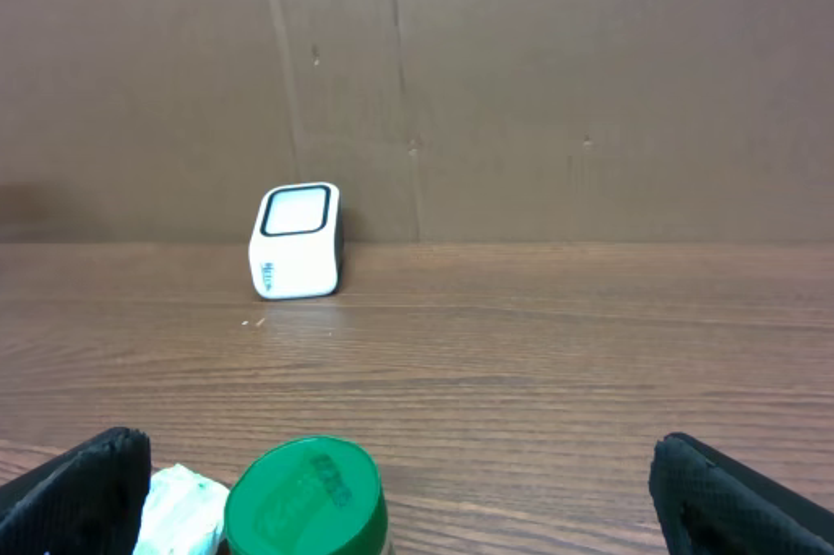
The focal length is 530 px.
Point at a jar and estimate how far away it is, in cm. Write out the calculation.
Location: (304, 511)
Endpoints: (227, 497), (383, 497)
Apparent size = 383 - 227 = 156 px
Real size ≈ 6.6 cm
Distance = focal length * real size / apparent size = 530 * 6.6 / 156 = 22.4 cm
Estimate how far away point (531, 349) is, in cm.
42.9
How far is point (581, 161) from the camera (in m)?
0.567
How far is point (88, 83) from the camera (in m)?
0.695
